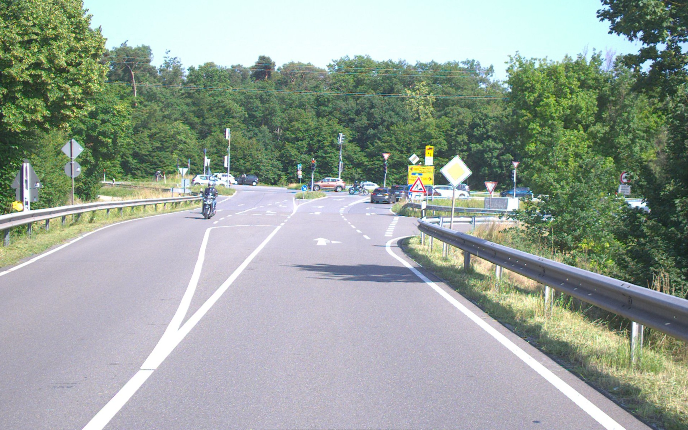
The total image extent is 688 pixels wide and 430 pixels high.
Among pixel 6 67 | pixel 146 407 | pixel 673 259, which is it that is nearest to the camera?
pixel 146 407

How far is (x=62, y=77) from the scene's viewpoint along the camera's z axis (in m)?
39.6

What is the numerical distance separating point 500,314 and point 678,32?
183 inches

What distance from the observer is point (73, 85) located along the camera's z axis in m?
40.2

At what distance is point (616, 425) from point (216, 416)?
2673 mm

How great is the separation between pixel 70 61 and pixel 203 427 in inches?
1291

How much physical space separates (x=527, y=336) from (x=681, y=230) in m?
4.03

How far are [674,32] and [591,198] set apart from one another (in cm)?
2097

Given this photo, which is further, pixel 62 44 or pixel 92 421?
pixel 62 44

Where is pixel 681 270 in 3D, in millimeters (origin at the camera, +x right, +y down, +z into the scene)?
(4243, 739, 15347)

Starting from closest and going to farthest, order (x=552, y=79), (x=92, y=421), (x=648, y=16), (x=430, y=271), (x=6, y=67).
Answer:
(x=92, y=421) < (x=648, y=16) < (x=430, y=271) < (x=6, y=67) < (x=552, y=79)

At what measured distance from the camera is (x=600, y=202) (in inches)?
1507

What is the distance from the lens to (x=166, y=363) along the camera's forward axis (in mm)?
10681

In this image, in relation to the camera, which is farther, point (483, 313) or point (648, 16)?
point (648, 16)

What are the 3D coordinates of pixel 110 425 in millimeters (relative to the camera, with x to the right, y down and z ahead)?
(-1489, 1380, 7923)

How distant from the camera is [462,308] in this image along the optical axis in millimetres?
16038

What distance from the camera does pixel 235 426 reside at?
7.94m

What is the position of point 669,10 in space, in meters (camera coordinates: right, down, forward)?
(4.35, -2.63, 16.27)

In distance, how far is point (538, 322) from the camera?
14.1 meters

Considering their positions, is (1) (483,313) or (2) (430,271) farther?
(2) (430,271)

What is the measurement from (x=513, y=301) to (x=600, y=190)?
71.2 ft

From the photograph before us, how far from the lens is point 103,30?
41.6 m

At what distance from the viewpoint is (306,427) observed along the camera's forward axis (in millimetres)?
7977
